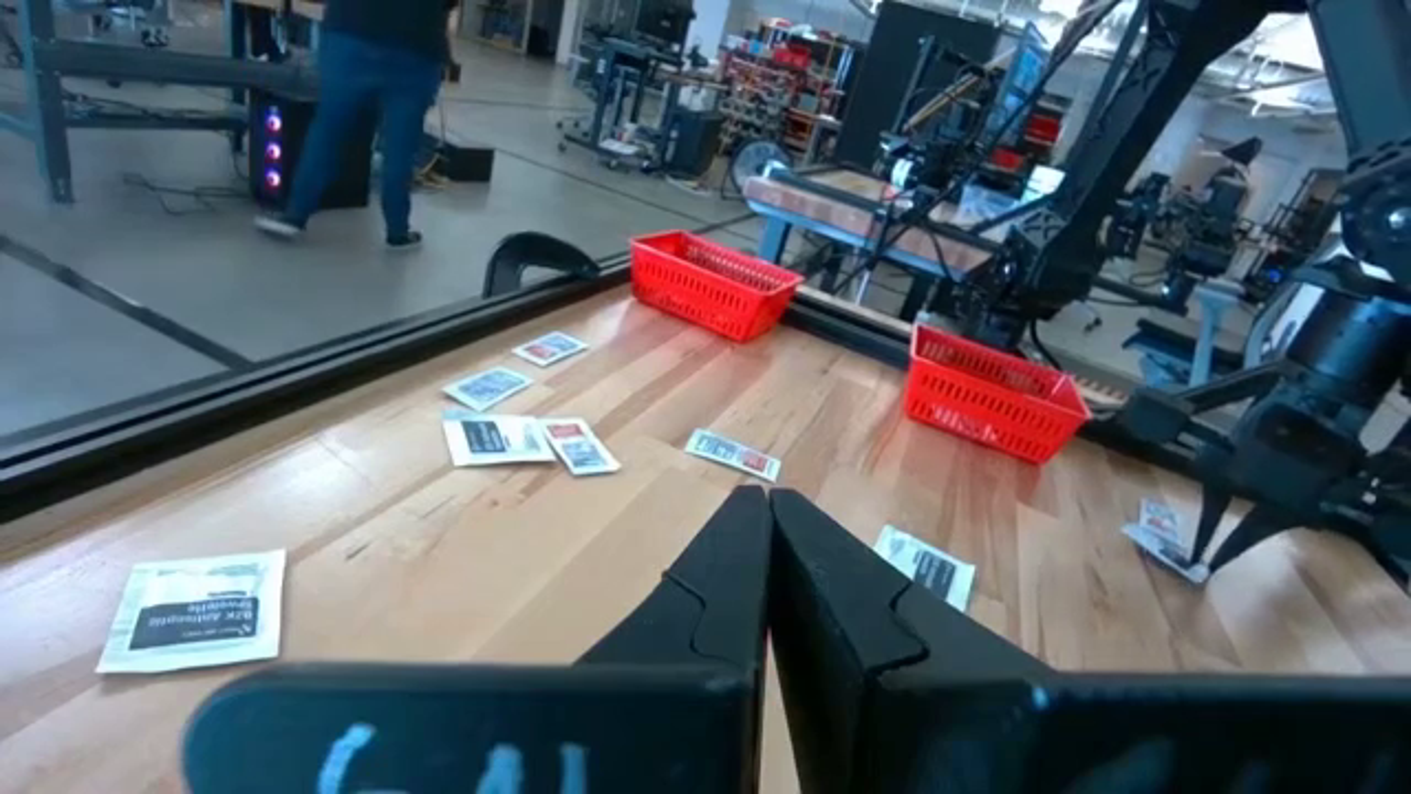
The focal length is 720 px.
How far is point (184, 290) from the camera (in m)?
2.04
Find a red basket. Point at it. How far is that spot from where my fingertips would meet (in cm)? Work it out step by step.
Where the fingertips would meet: pixel (777, 529), depth: about 11.0 cm
Red basket: pixel (982, 393), depth: about 57.5 cm
Forward = object depth - fingertip depth = 57.5 - 11.0 = 46.5 cm
Right of the fingertips: about 20.8 cm
Down from the fingertips: about -2.8 cm
Distance = sqrt(forward^2 + right^2 + down^2) = sqrt(46.5^2 + 20.8^2 + (-2.8)^2) = 51.0 cm
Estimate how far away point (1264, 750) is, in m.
0.04
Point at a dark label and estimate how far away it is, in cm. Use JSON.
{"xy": [223, 618], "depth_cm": 25.9}
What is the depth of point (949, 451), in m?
0.57
